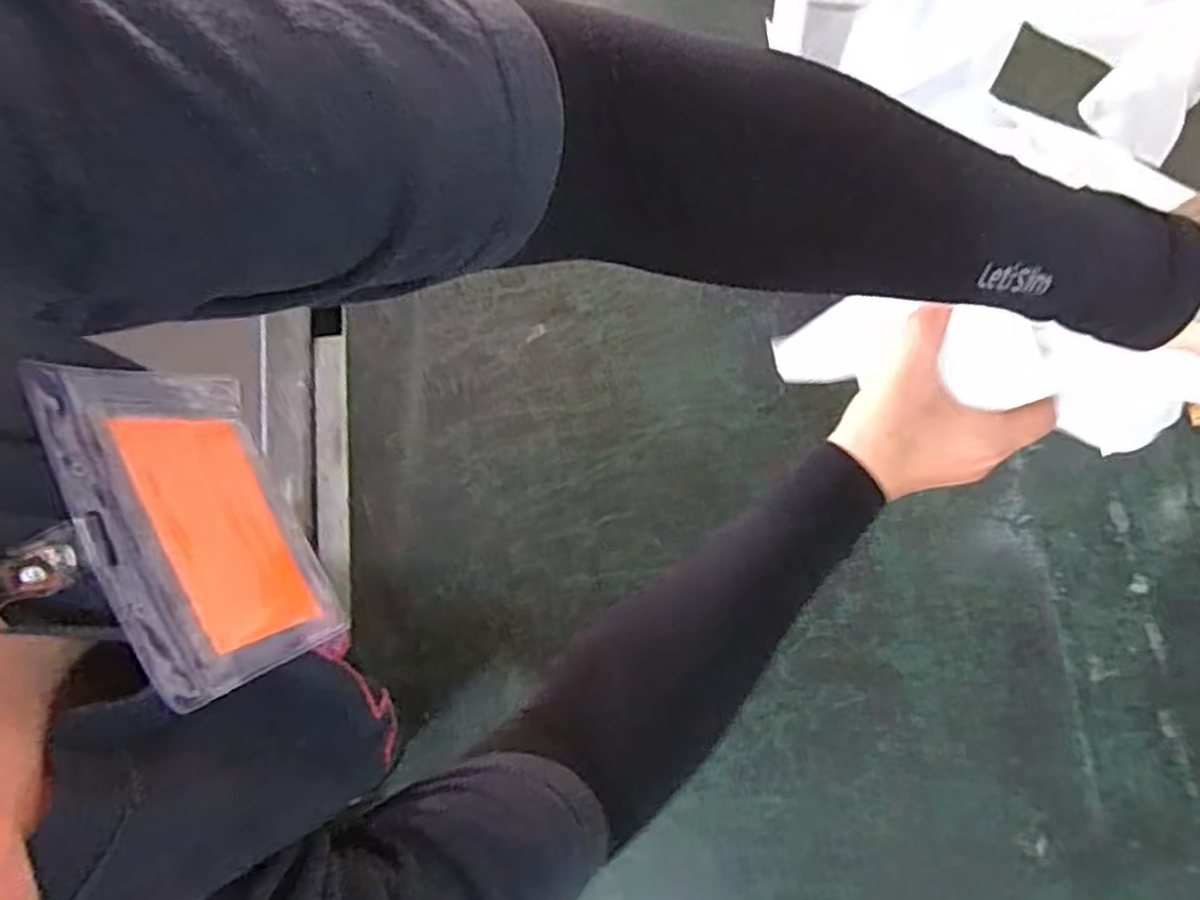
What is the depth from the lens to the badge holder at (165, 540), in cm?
23.3
